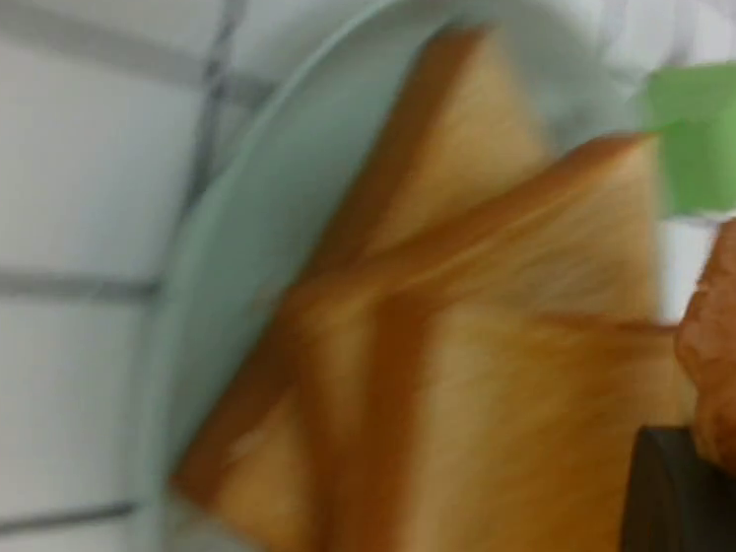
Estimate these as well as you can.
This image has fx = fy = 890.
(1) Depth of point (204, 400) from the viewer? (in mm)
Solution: 177
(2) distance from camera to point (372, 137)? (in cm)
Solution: 20.1
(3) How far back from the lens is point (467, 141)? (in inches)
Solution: 7.8
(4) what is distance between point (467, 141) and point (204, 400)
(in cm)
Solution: 8.0
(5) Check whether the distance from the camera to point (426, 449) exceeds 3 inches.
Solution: Yep.
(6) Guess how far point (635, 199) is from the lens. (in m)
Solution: 0.219
